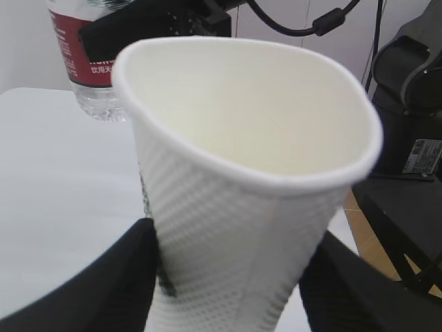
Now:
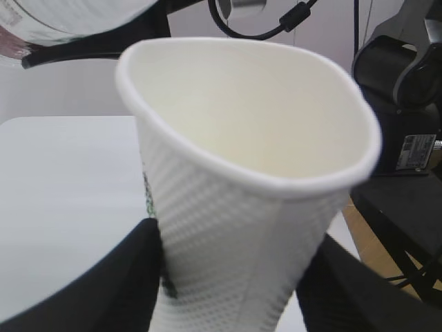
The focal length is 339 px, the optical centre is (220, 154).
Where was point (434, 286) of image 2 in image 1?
[430, 291]
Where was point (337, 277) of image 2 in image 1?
on the gripper
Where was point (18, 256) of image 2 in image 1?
[14, 225]
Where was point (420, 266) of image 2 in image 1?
[418, 271]
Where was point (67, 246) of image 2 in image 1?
[64, 219]
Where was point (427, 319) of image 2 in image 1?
on the gripper
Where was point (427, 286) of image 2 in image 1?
[423, 291]
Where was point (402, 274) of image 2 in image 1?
[400, 278]
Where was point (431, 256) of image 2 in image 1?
[431, 262]
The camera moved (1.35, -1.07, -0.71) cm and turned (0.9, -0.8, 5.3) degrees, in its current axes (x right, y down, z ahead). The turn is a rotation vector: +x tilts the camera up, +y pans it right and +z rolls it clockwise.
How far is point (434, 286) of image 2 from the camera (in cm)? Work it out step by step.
Same point in image 1: (430, 291)
Lens distortion: small
Without the rotation = (430, 291) rotated by (-0.9, 0.8, -5.3) degrees = (450, 278)
Parallax in x = 450 − 434 = 16 px
Pixels from centre = 450 − 220 = 230 px
Depth = (focal length × move right − pixels from centre × move ahead) ÷ parallax = (339 × 1.35 − 230 × (-0.71)) ÷ 16 = (457.65 − (-163.3)) ÷ 16 = 620.95 ÷ 16 = 38.8 cm
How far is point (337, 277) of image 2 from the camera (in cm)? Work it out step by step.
Same point in image 1: it moves with the camera, so can't triangulate
Estimated depth ≈ 8.1 cm
